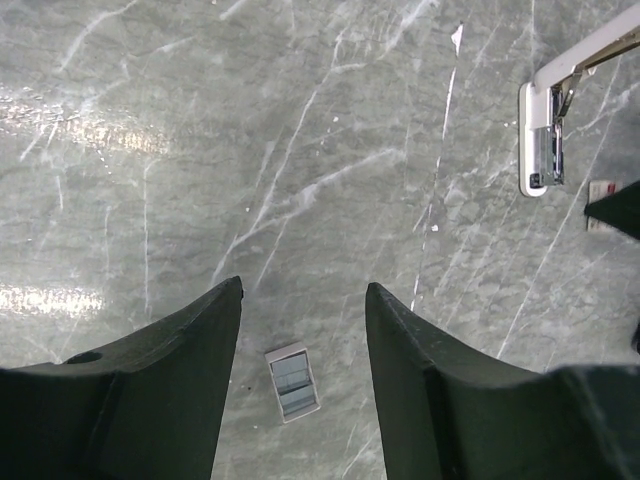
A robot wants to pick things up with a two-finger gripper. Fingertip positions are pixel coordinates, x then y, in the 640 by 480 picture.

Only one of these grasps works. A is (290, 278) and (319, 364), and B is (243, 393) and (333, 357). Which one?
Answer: B

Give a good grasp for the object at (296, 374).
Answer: [[260, 396], [322, 369]]

